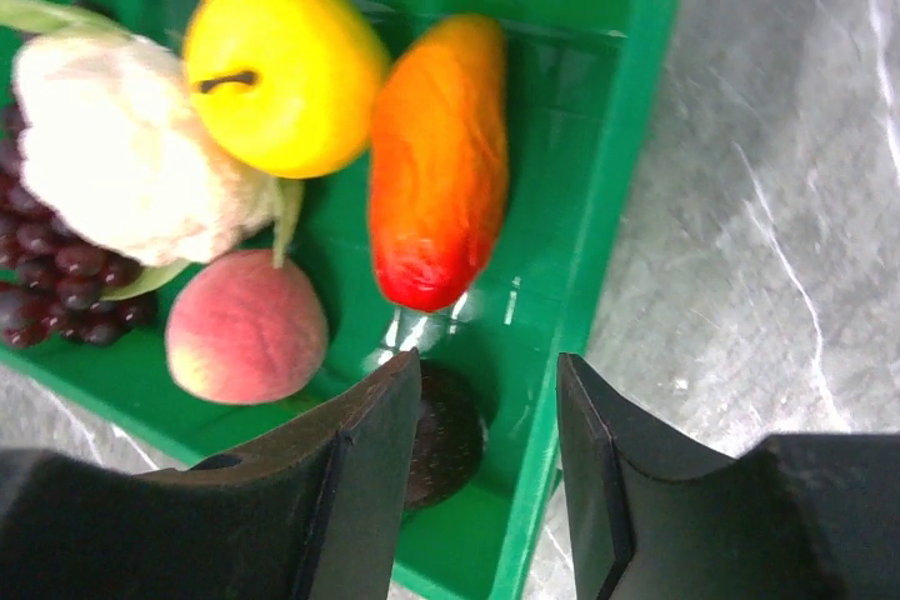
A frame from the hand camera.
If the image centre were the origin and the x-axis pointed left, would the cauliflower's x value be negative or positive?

positive

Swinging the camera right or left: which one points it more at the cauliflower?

left

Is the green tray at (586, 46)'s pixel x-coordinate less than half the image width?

no

